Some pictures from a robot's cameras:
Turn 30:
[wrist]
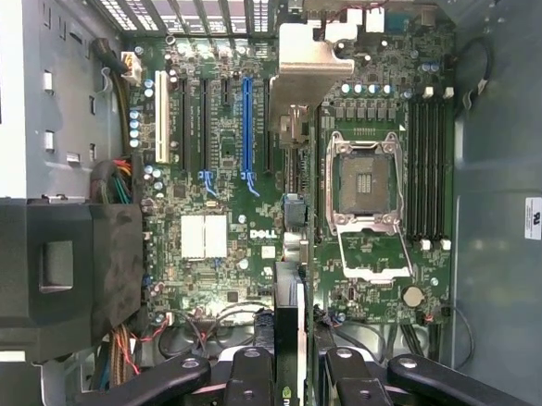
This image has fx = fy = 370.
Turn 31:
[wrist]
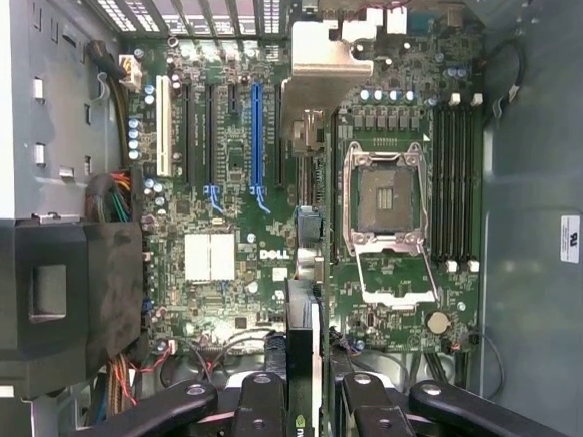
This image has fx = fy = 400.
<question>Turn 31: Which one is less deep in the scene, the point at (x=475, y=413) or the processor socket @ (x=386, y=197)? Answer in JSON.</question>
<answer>{"answer": "point at (x=475, y=413)"}</answer>
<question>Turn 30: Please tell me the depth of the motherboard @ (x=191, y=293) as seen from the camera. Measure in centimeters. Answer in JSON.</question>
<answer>{"answer_cm": 36}</answer>
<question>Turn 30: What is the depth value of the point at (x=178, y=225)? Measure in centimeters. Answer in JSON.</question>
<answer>{"answer_cm": 36}</answer>
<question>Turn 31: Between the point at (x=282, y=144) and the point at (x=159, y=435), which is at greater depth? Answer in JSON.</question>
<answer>{"answer": "point at (x=282, y=144)"}</answer>
